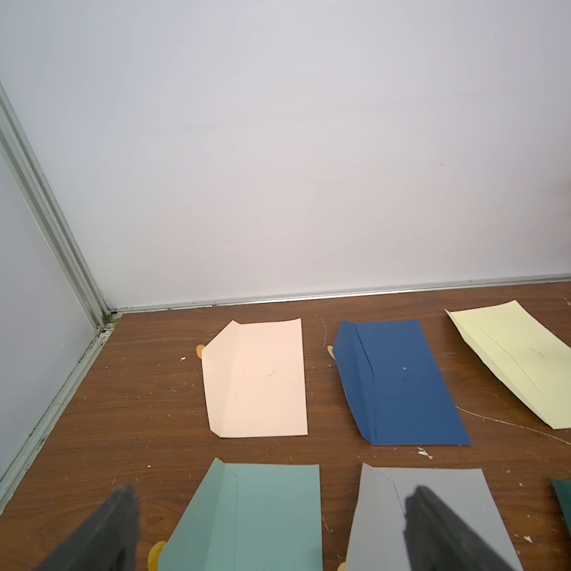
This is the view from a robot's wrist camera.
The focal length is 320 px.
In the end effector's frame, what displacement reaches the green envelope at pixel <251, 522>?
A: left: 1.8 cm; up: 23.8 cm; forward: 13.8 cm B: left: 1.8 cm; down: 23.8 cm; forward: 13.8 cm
B: left: 1.8 cm; down: 23.8 cm; forward: 13.8 cm

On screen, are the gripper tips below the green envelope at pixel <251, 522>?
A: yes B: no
B: no

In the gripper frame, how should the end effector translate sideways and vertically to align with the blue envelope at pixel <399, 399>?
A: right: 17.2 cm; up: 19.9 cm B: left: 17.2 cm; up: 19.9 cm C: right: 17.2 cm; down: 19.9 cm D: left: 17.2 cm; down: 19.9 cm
C: right: 17.2 cm; down: 19.9 cm

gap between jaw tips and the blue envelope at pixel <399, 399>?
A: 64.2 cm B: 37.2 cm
B: 37.2 cm

